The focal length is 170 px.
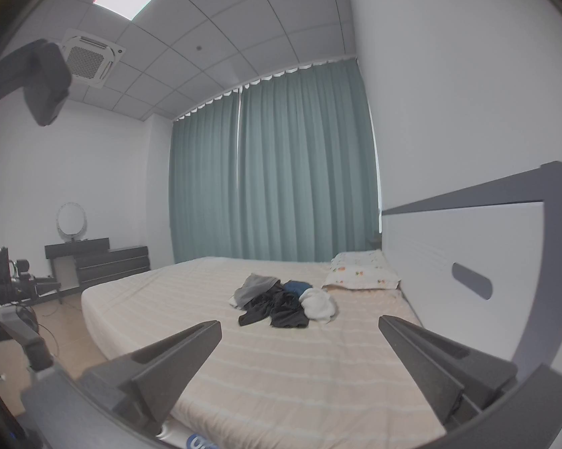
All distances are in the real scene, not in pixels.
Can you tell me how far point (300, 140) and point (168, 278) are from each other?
194.0cm

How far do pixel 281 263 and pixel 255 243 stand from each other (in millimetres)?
680

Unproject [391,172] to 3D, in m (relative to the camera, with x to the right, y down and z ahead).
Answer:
(0.735, -0.357, 1.007)

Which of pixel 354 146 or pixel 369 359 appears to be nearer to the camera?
pixel 369 359

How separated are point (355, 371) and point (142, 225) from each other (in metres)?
3.40

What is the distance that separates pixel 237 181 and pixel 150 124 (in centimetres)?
221.5

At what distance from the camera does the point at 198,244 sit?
2.63 meters

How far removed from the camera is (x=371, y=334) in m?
0.48

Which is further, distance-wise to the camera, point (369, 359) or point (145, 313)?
point (145, 313)

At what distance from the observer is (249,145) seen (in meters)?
2.21

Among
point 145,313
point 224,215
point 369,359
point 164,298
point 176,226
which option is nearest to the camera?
point 369,359

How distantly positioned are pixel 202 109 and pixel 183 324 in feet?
10.63

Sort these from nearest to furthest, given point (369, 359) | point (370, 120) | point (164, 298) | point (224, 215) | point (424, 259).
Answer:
point (369, 359)
point (424, 259)
point (164, 298)
point (370, 120)
point (224, 215)

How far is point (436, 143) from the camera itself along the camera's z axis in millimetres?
368

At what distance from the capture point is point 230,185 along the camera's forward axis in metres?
2.34

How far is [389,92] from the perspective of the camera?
77.4 centimetres

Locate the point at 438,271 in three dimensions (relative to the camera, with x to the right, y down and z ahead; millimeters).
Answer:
(448, 130, 366)

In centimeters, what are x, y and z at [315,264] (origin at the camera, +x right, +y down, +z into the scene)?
(30.9, 35.8, 150.7)

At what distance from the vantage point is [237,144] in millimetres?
2277

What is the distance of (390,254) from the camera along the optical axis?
3.174ft

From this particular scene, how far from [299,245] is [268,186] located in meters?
0.81

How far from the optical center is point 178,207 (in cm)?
280.9

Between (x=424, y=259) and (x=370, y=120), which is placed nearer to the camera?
(x=424, y=259)
